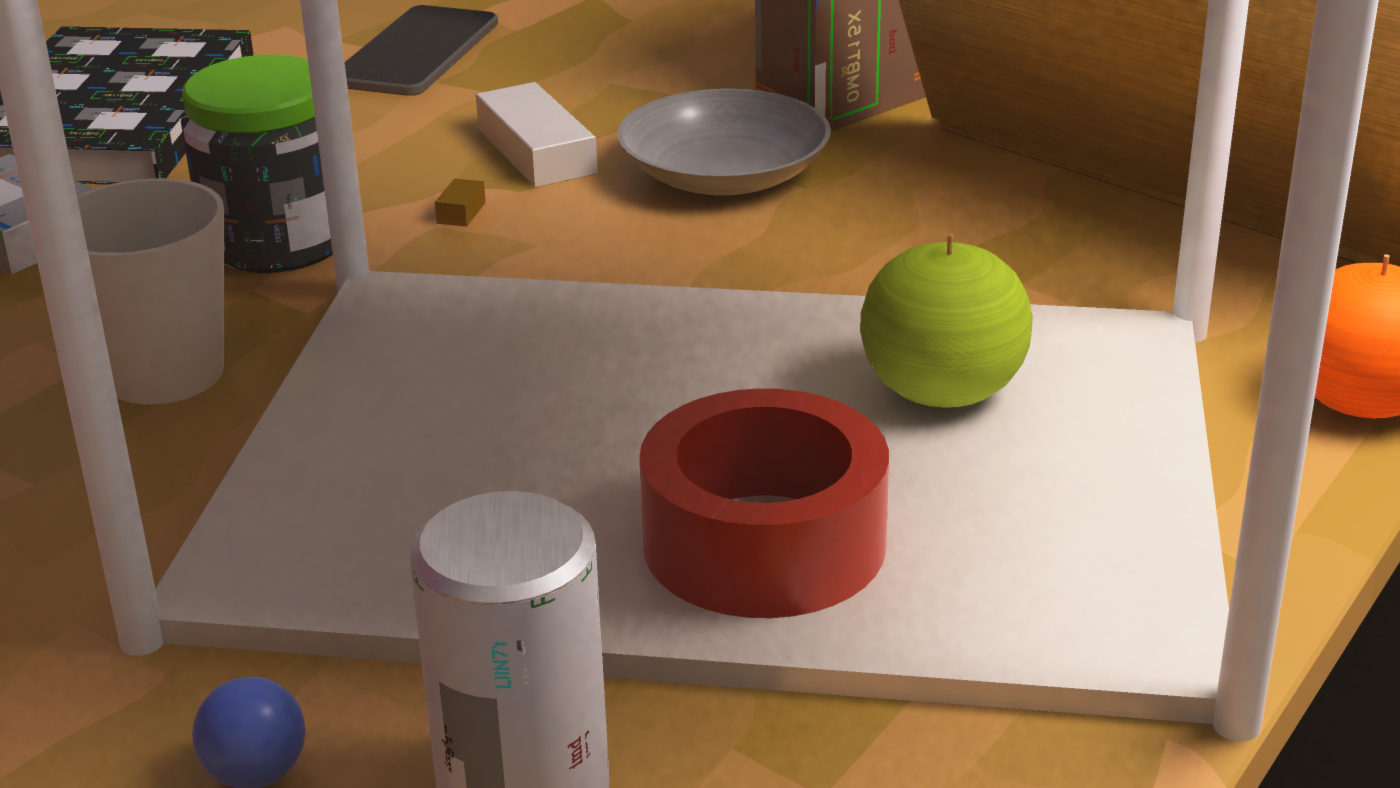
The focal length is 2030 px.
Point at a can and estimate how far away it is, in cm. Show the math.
Pixel: (511, 644)
Opposite edges: (420, 647), (600, 636)
Span in the image = √((600 − 420)² + (647 − 636)²) = 180 px
True span ≈ 6.4 cm
Distance = focal length × true span ÷ span in the image = 2030 × 6.4 ÷ 180 = 72.2 cm
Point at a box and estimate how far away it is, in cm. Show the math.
Pixel: (536, 134)
Opposite edges: (509, 160), (562, 107)
Span in the image = √((562 − 509)² + (160 − 107)²) = 75 px
True span ≈ 5.0 cm
Distance = focal length × true span ÷ span in the image = 2030 × 5.0 ÷ 75 = 135.3 cm
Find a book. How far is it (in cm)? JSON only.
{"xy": [127, 95], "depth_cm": 132.0}
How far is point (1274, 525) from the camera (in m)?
0.75
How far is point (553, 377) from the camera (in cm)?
102.5
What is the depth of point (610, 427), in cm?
98.4
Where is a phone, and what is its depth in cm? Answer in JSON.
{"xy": [417, 49], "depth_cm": 142.2}
